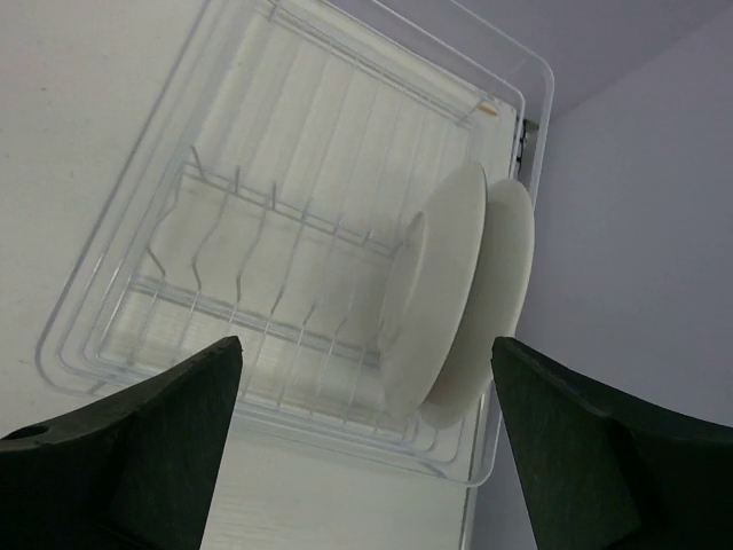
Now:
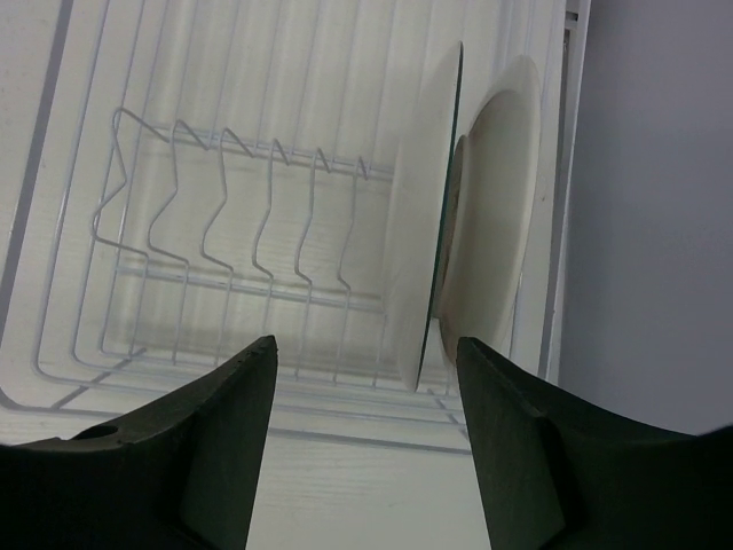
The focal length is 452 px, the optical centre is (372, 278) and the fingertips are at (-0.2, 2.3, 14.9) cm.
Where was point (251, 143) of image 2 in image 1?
[266, 197]
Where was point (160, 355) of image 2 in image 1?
[151, 372]
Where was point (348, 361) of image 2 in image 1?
[324, 401]
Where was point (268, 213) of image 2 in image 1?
[273, 259]
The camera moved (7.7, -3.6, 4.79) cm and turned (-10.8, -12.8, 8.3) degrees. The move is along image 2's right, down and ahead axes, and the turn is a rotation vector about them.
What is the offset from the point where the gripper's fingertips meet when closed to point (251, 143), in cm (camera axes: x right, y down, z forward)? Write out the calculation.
Same point in image 1: (266, 197)
Lens distortion: small
Corrected for the turn = (266, 197) rotated by (10.8, 12.8, -8.3) degrees = (349, 118)
Disparity in x = 349 − 251 = 98 px
Pixels from centre = 349 − 372 = -23 px
Depth = (focal length × move right − pixels from centre × move ahead) ÷ disparity = (452 × 7.7 − (-23) × 4.79) ÷ 98 = (3480.4 − (-110.17)) ÷ 98 = 3590.57 ÷ 98 = 36.6 cm
Right of the camera = (x − centre x) × depth ÷ focal length = (251 − 372) × 36.6 ÷ 452 = -9.8 cm
Down from the camera = (y − centre y) × depth ÷ focal length = (143 − 278) × 36.6 ÷ 452 = -10.9 cm
From the fingertips = (right, down, depth) − fingertips = (-9.8, -10.9, 36.6) − (-0.2, 2.3, 14.9) = (-9.6, -13.2, 21.7) cm
Between the fingers? no
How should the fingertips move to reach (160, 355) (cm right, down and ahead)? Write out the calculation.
Same point in image 1: (151, 372)
Lens distortion: small
Corrected for the turn = (151, 372) rotated by (10.8, 12.8, -8.3) degrees = (277, 303)
Disparity in x = 277 − 160 = 117 px
Pixels from centre = 277 − 372 = -95 px
Depth = (focal length × move right − pixels from centre × move ahead) ÷ disparity = (452 × 7.7 − (-95) × 4.79) ÷ 117 = (3480.4 − (-455.05)) ÷ 117 = 3935.45 ÷ 117 = 33.6 cm
Right of the camera = (x − centre x) × depth ÷ focal length = (160 − 372) × 33.6 ÷ 452 = -15.8 cm
Down from the camera = (y − centre y) × depth ÷ focal length = (355 − 278) × 33.6 ÷ 452 = 5.7 cm
From the fingertips = (right, down, depth) − fingertips = (-15.8, 5.7, 33.6) − (-0.2, 2.3, 14.9) = (-15.6, 3.4, 18.7) cm
Between the fingers? no
